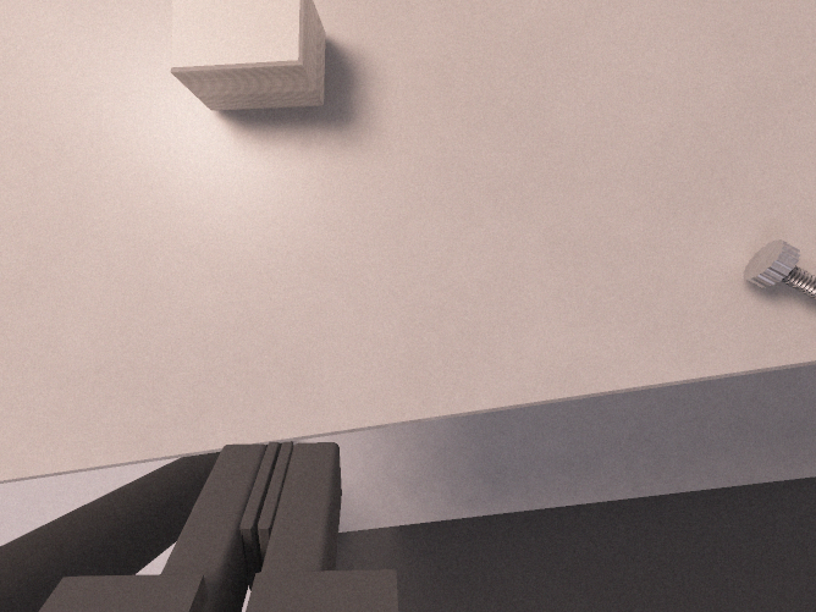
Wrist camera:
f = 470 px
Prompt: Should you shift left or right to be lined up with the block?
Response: From what I can see, left.

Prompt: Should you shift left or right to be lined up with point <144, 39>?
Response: From what I can see, left.

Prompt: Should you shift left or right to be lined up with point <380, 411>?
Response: From what I can see, right.

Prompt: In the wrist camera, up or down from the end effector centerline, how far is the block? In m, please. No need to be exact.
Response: Nudge it 0.11 meters up.

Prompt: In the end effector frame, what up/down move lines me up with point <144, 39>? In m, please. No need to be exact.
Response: That's 0.12 meters up, gripper frame.

